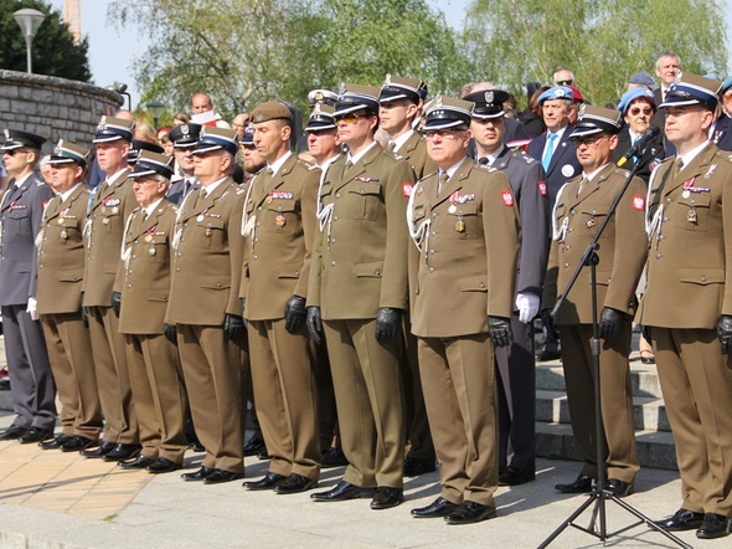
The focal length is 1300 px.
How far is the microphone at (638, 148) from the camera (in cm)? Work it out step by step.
Edges: (619, 167), (658, 128)
Physical size parallel to the image plane ≈ 24.9 cm
Apparent size = √((658 - 619)² + (167 - 128)²) = 55 px
Distance = focal length × physical size / apparent size = 1300 × 24.9 / 55 = 588.5 cm
